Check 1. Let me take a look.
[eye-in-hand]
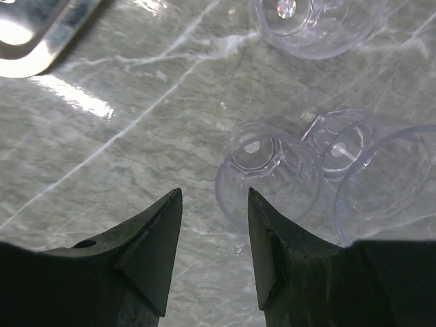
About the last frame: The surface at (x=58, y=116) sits 20.4 cm from the camera.
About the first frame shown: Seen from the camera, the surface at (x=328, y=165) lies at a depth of 23.3 cm.
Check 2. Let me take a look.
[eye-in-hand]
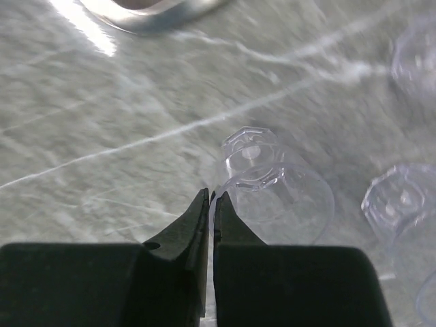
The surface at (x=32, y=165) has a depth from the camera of 21.2 cm.
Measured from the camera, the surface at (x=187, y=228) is 8.9 cm away.
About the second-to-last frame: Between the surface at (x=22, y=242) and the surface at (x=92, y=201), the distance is 8.2 cm.
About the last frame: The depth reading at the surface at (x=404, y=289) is 28.9 cm.
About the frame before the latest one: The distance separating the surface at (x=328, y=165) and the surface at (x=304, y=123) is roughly 4.6 cm.
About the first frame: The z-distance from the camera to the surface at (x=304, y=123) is 21.7 cm.
